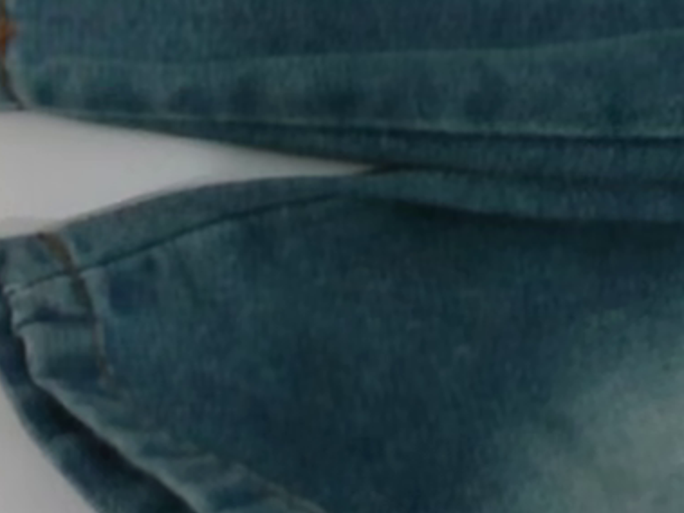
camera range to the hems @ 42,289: 217 millimeters.
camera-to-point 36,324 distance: 215 millimeters.
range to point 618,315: 198 millimeters.
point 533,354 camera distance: 200 millimeters.
